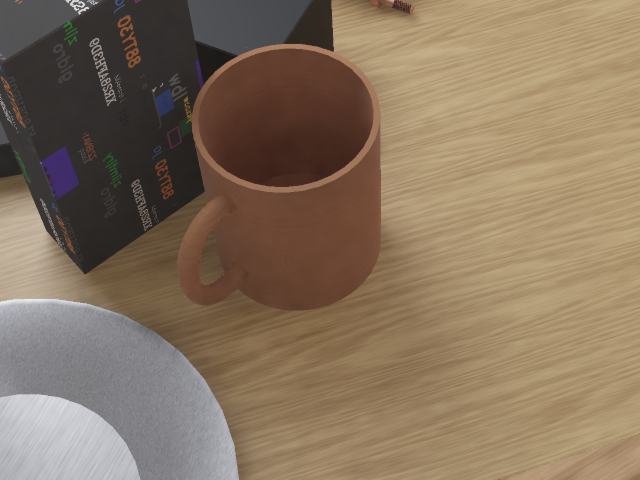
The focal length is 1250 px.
From this vantage point, how far off is the mug at <286, 143>? 0.658 m.
From this vantage point, how far off is the point at <270, 253>? 0.595 m.
From this vantage point, how far off is the bolt at <395, 5>? 0.741 m.
From this vantage point, how far off is the point at <29, 419>? 0.608 m.
From this vantage point, how far off is the point at <373, 105>? 0.575 m.
